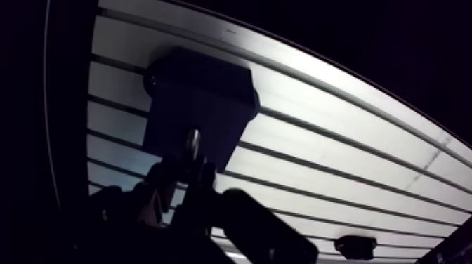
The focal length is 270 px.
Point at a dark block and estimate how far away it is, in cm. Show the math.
Pixel: (199, 87)
Opposite edges: (152, 96), (246, 124)
Size in the image = sqrt((246 - 152)^2 + (124 - 96)^2) = 98 px
Physical size ≈ 7.4 cm
Depth = focal length * physical size / size in the image = 270 * 7.4 / 98 = 20.4 cm
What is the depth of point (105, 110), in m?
0.280
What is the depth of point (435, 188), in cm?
36.7
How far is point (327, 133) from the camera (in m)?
0.304
